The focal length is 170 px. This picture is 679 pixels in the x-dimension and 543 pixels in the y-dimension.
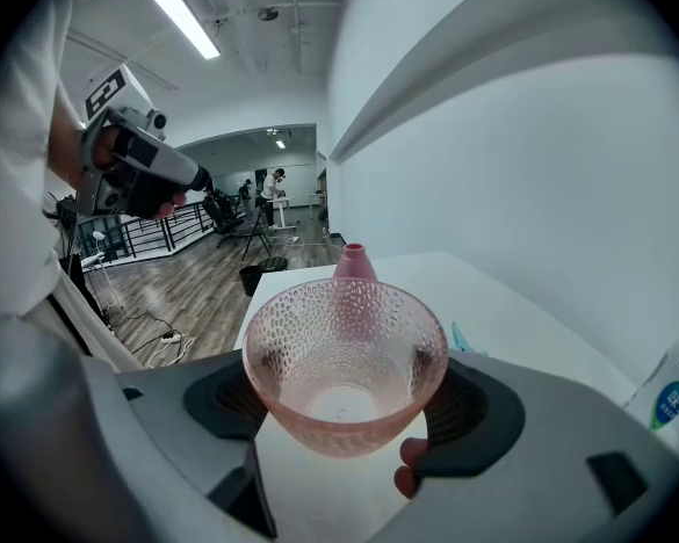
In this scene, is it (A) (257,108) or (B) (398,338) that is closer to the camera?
(B) (398,338)

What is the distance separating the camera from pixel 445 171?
55.7 centimetres

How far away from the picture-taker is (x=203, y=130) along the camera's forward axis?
2210 millimetres

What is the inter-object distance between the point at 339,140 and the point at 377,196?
1.008 m

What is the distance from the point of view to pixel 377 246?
4.770 ft

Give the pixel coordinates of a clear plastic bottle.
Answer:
(676, 396)

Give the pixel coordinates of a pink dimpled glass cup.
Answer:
(345, 368)

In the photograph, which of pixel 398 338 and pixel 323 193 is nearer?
pixel 398 338

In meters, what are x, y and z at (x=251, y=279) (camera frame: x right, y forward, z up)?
(-0.925, 1.754, -0.085)

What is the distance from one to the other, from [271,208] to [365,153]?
10.858ft

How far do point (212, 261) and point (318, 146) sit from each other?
2.808m

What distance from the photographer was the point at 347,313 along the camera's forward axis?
0.098 m

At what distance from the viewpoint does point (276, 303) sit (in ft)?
0.273

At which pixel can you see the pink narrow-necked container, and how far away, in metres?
(353, 263), 0.206 metres

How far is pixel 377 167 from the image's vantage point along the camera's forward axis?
1.211 metres

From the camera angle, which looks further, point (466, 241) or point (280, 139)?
point (280, 139)

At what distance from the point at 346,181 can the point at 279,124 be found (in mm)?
1763

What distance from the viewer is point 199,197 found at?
397.0cm

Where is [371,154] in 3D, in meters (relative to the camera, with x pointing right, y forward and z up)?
(0.267, 1.284, 0.972)

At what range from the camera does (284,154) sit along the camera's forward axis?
4389 mm
